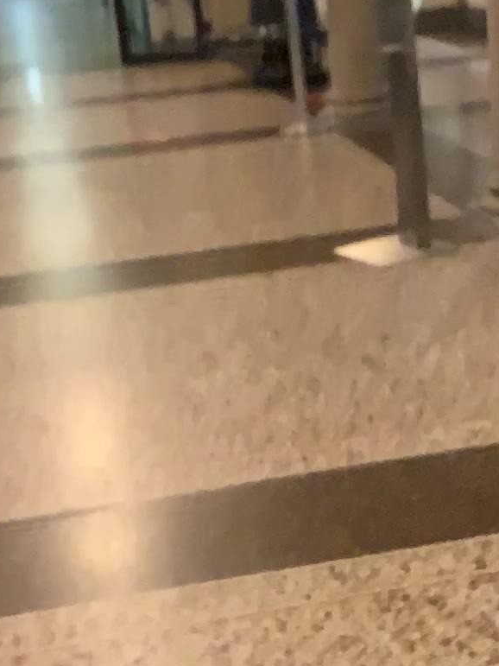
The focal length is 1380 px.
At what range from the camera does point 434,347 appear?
447 cm

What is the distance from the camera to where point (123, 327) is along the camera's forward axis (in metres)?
5.00

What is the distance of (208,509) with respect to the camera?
3481 millimetres

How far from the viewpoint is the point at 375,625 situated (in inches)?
112

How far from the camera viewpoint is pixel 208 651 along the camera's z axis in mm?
2830

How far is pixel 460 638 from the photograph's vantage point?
2768mm
